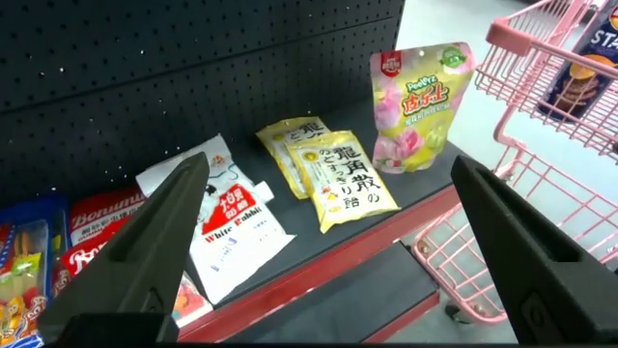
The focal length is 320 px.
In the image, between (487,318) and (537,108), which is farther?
(487,318)

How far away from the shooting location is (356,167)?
1.756ft

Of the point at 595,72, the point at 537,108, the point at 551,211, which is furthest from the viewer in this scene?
the point at 551,211

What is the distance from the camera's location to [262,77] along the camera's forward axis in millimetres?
564

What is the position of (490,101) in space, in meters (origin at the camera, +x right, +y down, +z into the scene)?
(1.002, -0.434, 1.724)

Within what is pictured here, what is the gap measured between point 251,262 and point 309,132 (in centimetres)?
28.0

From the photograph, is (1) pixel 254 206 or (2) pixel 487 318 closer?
(1) pixel 254 206

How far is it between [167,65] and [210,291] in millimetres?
331

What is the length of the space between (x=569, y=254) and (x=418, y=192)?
1.513 feet

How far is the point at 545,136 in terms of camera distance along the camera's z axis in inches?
60.26

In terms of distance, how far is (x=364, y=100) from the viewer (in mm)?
719

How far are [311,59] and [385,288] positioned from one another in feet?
1.970

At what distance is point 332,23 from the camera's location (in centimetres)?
56.7

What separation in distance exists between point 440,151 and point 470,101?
1.323m

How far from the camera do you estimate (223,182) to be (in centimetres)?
47.5

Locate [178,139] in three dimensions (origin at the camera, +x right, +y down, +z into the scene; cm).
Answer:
(-22.5, -7.1, 55.5)

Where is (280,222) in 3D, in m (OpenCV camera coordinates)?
(-0.040, 0.065, 0.485)

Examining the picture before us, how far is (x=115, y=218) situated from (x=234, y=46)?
1.042 feet

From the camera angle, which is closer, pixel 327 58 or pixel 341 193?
pixel 341 193

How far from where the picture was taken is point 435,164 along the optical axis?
0.574 m

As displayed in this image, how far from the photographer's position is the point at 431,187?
0.540 m

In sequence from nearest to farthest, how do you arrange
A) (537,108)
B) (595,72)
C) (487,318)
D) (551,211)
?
(595,72) < (537,108) < (487,318) < (551,211)

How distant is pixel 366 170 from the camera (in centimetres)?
53.2
